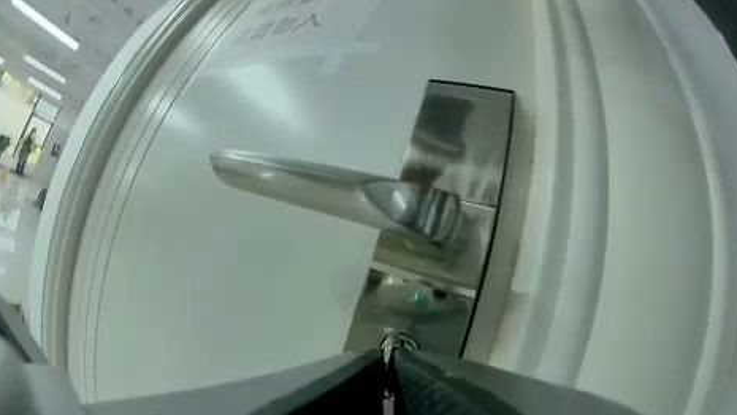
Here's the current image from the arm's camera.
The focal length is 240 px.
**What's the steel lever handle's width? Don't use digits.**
Two centimetres

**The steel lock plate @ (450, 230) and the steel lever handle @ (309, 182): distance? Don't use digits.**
Six centimetres

